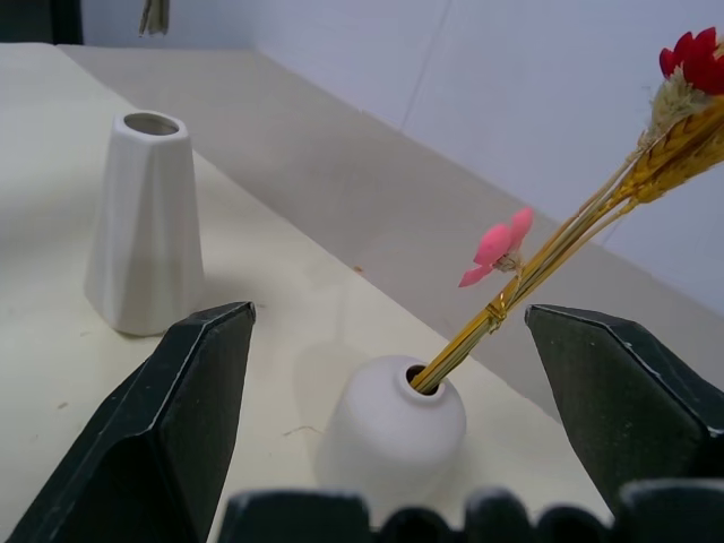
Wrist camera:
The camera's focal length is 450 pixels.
Quick one: the surface at (306, 299) nearer the lens than the grass spray at (565, 243)? Reply YES or NO.
NO
What depth would a depth sensor at the camera report for the squat vase at (391, 436)? Tell me briefly.
About 22.1 centimeters.
From where the camera is, is the surface at (284, 71) the more distant one compared to the surface at (235, 388)? Reply YES or NO.
YES
